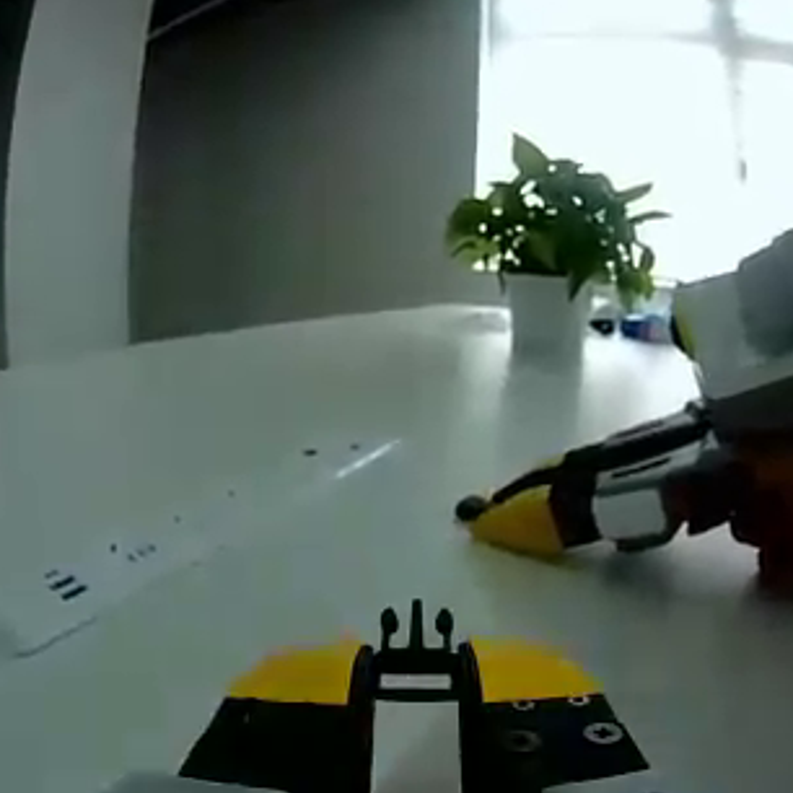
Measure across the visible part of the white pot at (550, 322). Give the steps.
Physical span ~ 12.4 cm
Edge pixels: (511, 317), (586, 317)
Span in pixels = 586 - 511 = 75 px
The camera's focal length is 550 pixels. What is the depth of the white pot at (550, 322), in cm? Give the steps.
Distance = focal length * physical span / span in pixels = 550 * 12.4 / 75 = 90.9 cm
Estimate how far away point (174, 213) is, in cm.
282.2
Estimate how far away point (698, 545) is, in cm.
25.5
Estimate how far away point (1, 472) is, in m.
0.290
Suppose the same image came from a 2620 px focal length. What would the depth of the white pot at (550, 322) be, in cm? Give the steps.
Distance = focal length * physical span / span in pixels = 2620 * 12.4 / 75 = 433.2 cm
